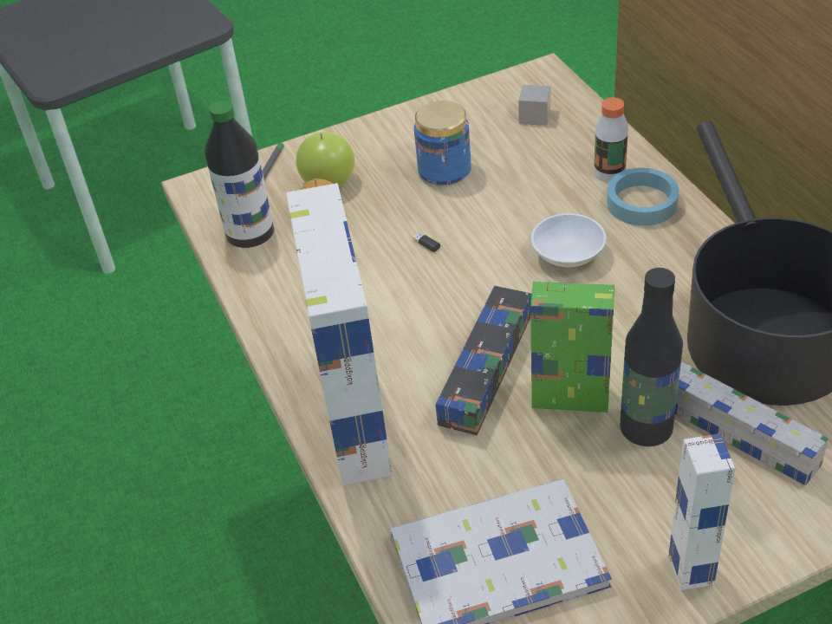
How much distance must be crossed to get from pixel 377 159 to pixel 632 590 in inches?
31.41

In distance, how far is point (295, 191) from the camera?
1264 millimetres

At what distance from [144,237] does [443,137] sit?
1.239 meters

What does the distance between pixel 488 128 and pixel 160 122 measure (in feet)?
4.766

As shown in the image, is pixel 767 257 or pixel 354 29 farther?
pixel 354 29

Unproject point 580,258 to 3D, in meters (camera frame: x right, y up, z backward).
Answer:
(0.216, 0.070, -1.541)

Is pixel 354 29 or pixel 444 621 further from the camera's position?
pixel 354 29

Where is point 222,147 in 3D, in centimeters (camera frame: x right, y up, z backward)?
(-24.9, 21.1, -150.9)

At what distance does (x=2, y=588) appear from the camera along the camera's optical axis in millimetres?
2020

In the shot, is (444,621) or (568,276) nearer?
(444,621)

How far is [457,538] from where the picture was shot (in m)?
1.230

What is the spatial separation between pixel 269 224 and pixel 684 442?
740mm

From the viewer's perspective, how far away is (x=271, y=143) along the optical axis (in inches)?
113.72

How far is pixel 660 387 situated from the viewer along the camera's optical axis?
1.248 metres

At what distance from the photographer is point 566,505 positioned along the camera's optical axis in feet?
4.098

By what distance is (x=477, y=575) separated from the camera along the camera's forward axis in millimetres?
1196

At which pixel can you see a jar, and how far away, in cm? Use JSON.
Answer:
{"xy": [442, 142], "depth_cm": 162.1}

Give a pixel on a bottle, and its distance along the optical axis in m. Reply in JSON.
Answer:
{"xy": [237, 179], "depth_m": 1.534}

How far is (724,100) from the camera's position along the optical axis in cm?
172.7
